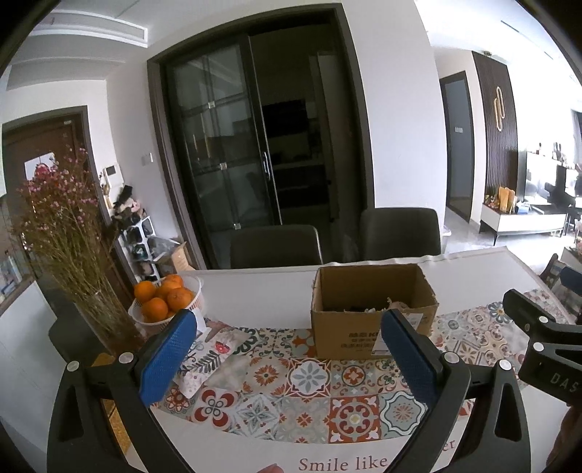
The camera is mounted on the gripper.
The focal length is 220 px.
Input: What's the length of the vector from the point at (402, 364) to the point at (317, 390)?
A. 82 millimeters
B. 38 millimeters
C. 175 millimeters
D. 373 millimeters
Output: D
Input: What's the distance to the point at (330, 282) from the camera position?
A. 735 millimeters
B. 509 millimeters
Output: B
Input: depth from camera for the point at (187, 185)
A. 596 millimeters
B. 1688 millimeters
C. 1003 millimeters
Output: B
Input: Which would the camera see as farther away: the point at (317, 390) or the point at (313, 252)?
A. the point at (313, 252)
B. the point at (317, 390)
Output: A
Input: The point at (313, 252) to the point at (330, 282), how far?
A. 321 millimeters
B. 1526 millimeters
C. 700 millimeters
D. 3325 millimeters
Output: A
